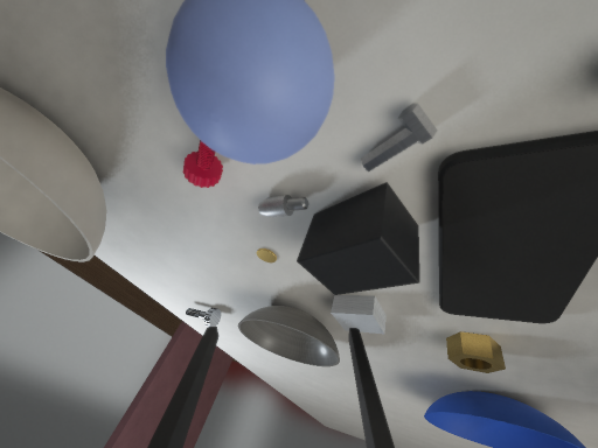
where's the spot at pixel (472,62) from the tool tip, lateral vertical and depth
[cm] Leave out the unit. Count right and down and forward as positive.
[+7.5, -12.4, +2.4]

where's the phone from the tool tip, lateral vertical and depth
[cm] Leave out the unit. Count right and down and forward as positive.
[+12.4, -5.0, +2.7]

where's the hex key from the tool tip, lateral vertical and depth
[cm] Leave out the unit. Count right and down and forward as positive.
[+5.7, -9.4, +3.1]

where's the ball from the tool tip, lateral vertical and depth
[cm] Leave out the unit. Use signs: + is right and down and forward.
[-0.5, -11.8, -1.2]

where's the plug from the tool tip, lateral vertical and depth
[cm] Leave out the unit. Use signs: + is right and down and forward.
[-0.4, -4.7, +6.1]

where's the bolt seen at (202,167) from the tool tip, lateral vertical and depth
[cm] Leave out the unit. Positive means right and down and forward.
[-5.4, -7.2, +6.4]

The block seen at (359,313) closer than 20 centimetres to the fingertips? True or false?
True

